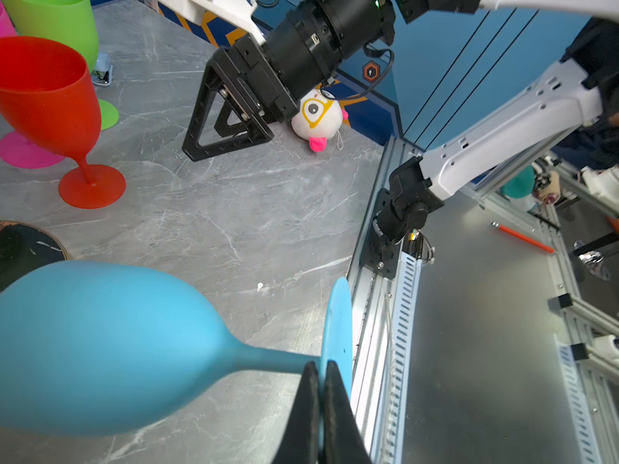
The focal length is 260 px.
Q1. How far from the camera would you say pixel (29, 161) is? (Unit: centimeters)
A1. 38.0 centimeters

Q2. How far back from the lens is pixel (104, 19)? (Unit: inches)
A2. 22.6 inches

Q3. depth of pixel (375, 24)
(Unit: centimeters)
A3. 21.6 centimeters

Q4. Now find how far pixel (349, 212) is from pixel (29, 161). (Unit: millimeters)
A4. 489 millimeters

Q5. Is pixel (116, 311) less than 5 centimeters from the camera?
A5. no

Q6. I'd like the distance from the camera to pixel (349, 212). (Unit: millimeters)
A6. 517 millimeters

